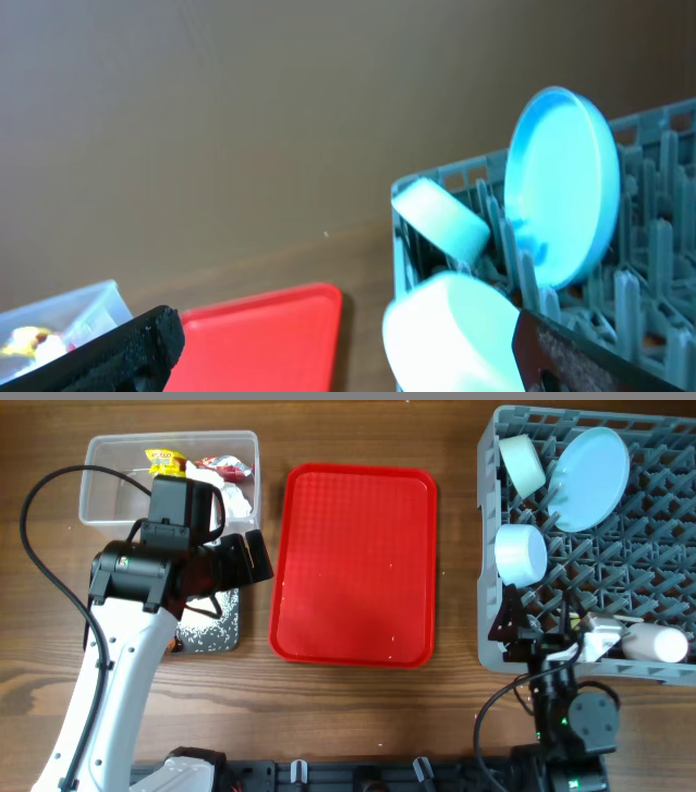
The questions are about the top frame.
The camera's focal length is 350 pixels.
Q1. how much do we shift the wrist sideways to center the fingers on the grey rack seen at (652, 273)
A1. 10.2 in right

Q2. How far should the hand move laterally to line up with the upright blue plate seen at (560, 185)?
A2. 8.3 in right

Q3. After a 20 in push forward along its pointing axis, is the end effector still shy of the upright blue plate seen at (560, 185)? Return a boolean.
A3. false

Q4. Is the grey rack seen at (652, 273) beyond where the jaws end up after a 3 in advance along their pointing direction? Return a boolean.
A4. true

